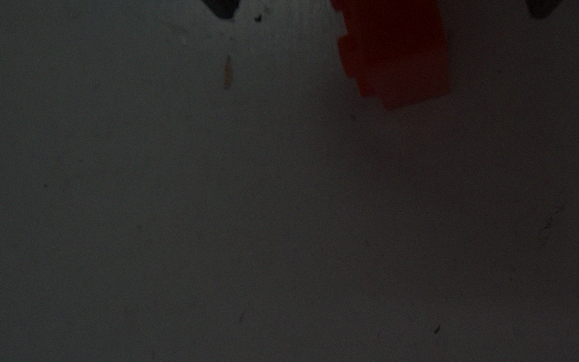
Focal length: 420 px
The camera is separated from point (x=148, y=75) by 15 centimetres.
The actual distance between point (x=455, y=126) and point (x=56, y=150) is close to 13 centimetres.
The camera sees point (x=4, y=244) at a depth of 17 centimetres.
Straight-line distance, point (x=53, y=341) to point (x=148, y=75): 9 centimetres.
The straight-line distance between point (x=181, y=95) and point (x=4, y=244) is 8 centimetres.
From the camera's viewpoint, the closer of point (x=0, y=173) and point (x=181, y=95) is point (x=181, y=95).
